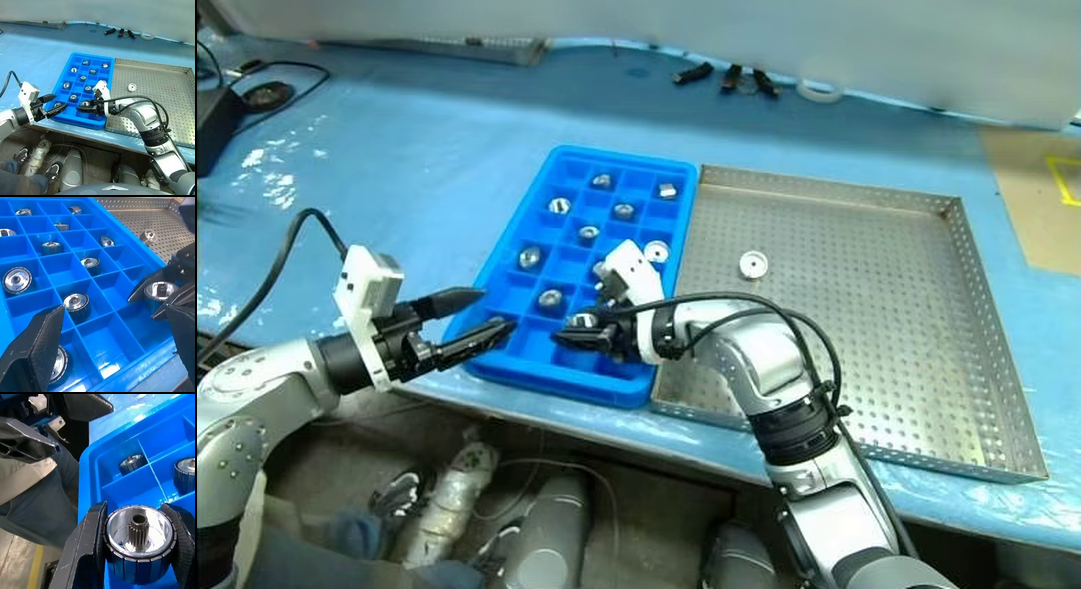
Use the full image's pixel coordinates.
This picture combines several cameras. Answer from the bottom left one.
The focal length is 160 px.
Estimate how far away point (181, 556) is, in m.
0.069
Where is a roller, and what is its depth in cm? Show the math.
Pixel: (140, 546)
Edges: (106, 544), (174, 544)
Size in the image = 174 − 106 = 68 px
Actual size ≈ 3.0 cm
Depth = focal length × actual size / size in the image = 160 × 3.0 / 68 = 7.1 cm
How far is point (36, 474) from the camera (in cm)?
38.7
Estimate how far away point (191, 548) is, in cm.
6.2
